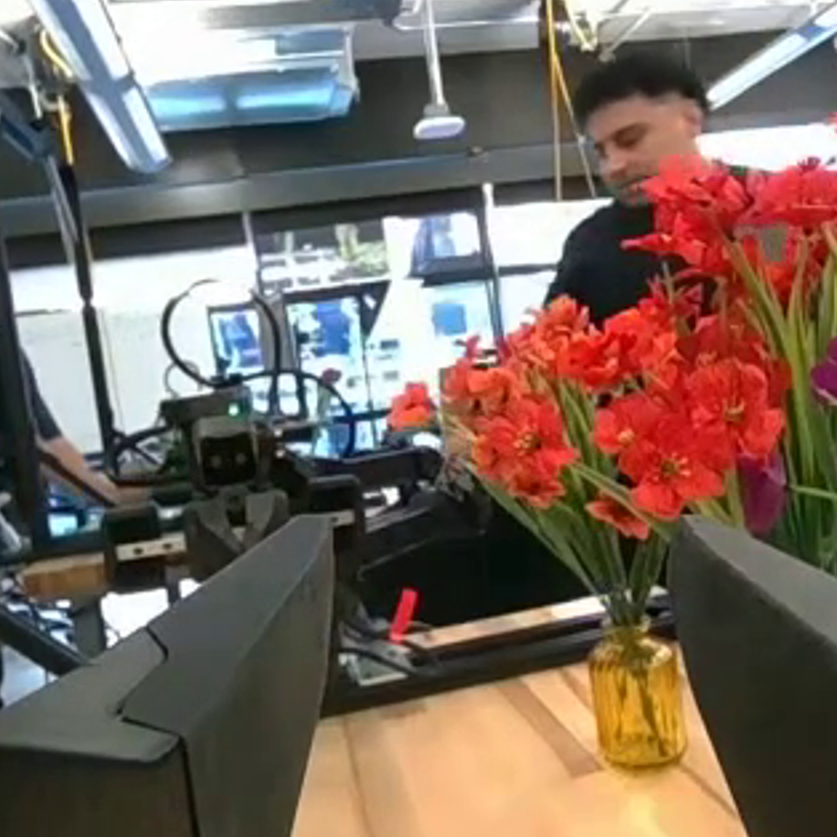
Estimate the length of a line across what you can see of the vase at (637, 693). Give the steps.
True size ≈ 9.4 cm
Edge pixels: (629, 628), (646, 765)
Size in pixels = √((646 - 629)² + (765 - 628)²) = 138 px
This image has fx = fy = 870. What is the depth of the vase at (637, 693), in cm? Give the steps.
Distance = focal length · true size / size in pixels = 870 · 9.4 / 138 = 59.3 cm
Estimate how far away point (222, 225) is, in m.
4.876
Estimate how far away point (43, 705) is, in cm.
6.2
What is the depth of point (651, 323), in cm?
38.5
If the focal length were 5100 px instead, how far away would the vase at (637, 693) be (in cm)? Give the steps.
Distance = focal length · true size / size in pixels = 5100 · 9.4 / 138 = 347.4 cm
